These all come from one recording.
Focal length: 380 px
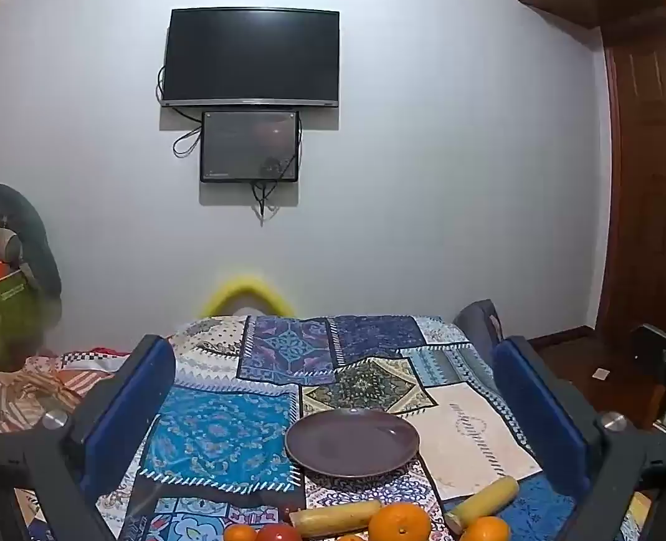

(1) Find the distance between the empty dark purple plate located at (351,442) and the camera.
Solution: It's roughly 0.54 m from the lens.
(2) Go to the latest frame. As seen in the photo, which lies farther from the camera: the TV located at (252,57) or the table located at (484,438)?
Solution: The TV is farther.
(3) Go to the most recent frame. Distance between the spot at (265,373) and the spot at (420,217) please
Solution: roughly 1.18 m
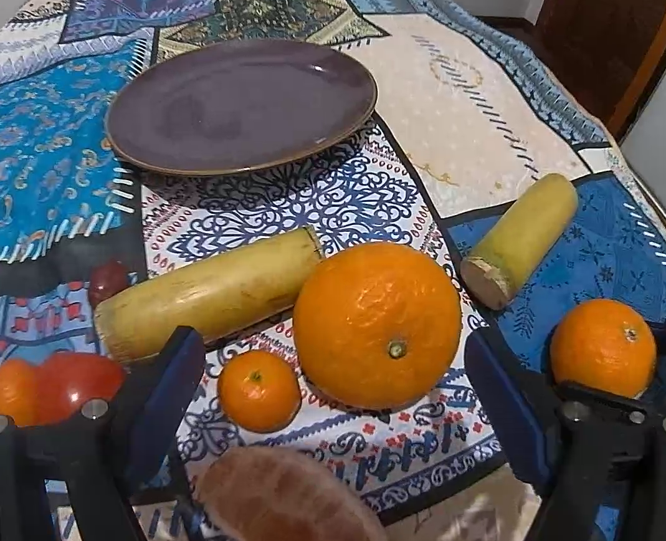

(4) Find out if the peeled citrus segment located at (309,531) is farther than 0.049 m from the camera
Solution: yes
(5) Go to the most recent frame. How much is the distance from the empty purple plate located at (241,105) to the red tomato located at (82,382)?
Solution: Around 0.21 m, point to point.
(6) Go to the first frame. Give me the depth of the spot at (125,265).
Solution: Roughly 1.47 m from the viewpoint.
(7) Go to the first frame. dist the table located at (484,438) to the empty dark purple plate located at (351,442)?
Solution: Somewhere around 0.21 m.
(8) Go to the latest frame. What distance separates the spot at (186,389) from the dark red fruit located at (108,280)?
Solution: Best guess: 0.11 m.
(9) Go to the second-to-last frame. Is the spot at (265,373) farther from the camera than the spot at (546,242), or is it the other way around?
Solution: The spot at (546,242) is farther.
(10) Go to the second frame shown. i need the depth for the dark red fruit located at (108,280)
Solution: Around 0.17 m.
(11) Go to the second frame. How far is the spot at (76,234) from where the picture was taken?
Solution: Approximately 0.19 m.
